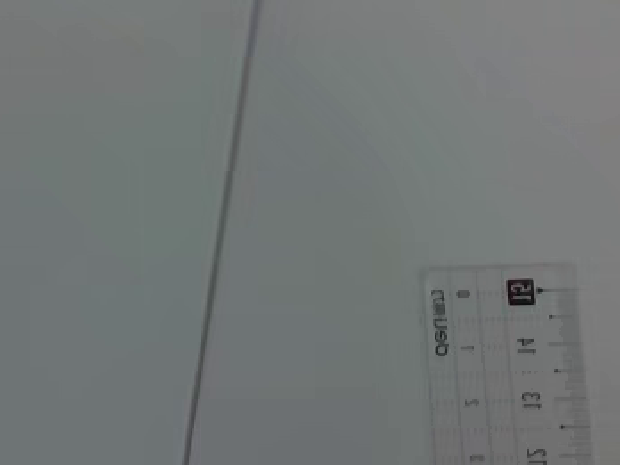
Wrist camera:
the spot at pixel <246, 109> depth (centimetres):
52.0
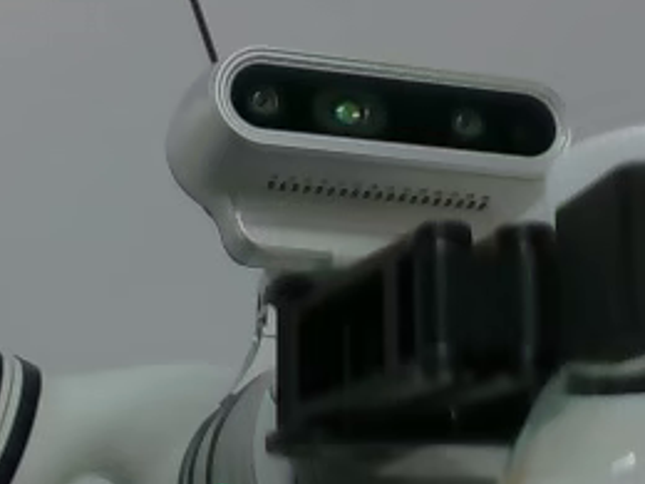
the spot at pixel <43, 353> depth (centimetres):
81.7
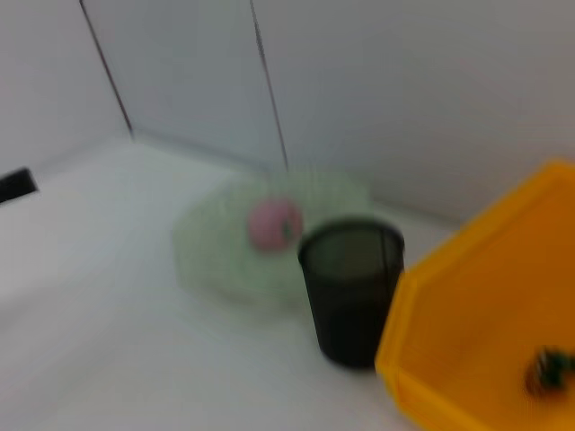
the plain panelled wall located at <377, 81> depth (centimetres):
58.6
